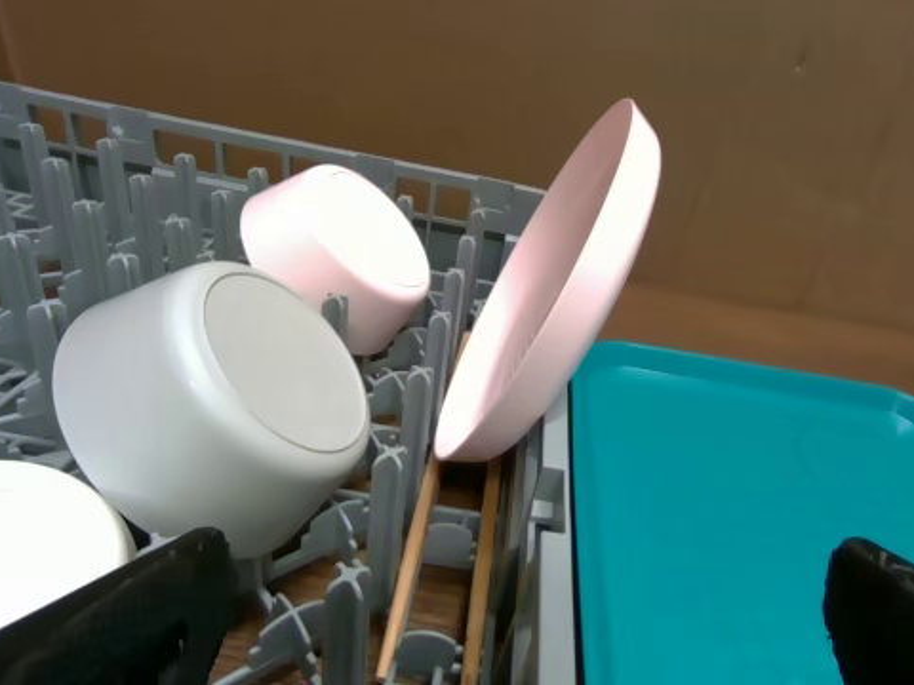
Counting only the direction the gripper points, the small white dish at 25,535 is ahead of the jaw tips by 1.4 inches.
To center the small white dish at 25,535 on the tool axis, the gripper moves 4.5 inches to the left and 1.1 inches down.
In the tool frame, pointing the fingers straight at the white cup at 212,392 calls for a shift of 4.0 inches to the left and 1.1 inches down.
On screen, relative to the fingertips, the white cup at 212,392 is higher.
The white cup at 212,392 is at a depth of 7.7 inches.
